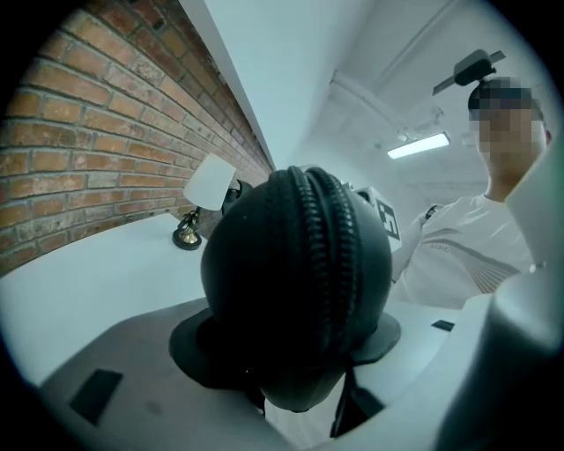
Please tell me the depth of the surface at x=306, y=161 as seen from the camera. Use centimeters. 295.6 cm
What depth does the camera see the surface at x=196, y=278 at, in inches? 15.7 in
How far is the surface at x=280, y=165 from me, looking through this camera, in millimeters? 2146 mm
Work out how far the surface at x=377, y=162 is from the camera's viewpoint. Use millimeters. 2545 mm
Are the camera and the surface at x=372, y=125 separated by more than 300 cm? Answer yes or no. no
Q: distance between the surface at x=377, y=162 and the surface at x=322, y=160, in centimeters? 130.9 cm
